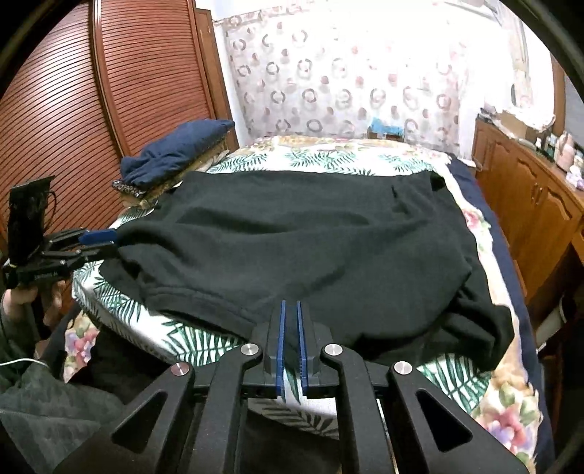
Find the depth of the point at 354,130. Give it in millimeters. around 1951 millimeters
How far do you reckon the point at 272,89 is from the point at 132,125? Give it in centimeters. around 159.7 centimeters
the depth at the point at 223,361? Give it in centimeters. around 6.7 centimeters
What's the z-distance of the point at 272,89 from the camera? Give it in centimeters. around 191.4 centimeters
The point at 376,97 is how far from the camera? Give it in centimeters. around 166.7 centimeters
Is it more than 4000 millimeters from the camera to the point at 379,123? no
